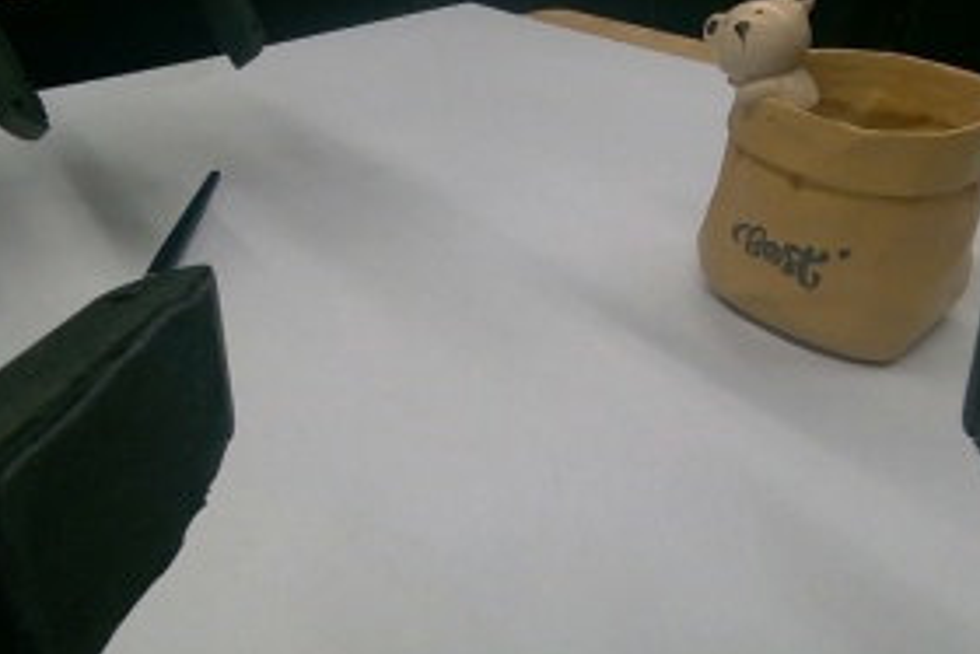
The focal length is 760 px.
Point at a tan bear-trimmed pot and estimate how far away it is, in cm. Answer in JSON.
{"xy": [855, 176], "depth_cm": 20.7}
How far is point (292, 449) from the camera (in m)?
0.21
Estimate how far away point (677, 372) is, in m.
0.24
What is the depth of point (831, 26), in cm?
153.4
